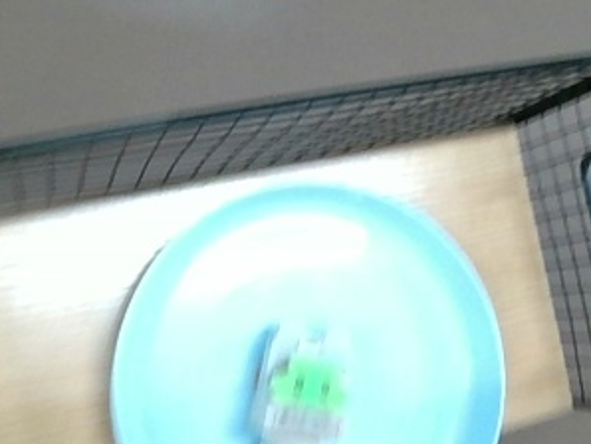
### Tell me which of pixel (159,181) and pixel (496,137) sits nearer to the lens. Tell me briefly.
pixel (159,181)

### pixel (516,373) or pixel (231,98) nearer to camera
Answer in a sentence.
Pixel (516,373) is nearer the lens.

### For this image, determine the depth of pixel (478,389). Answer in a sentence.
I'd estimate 374 millimetres.

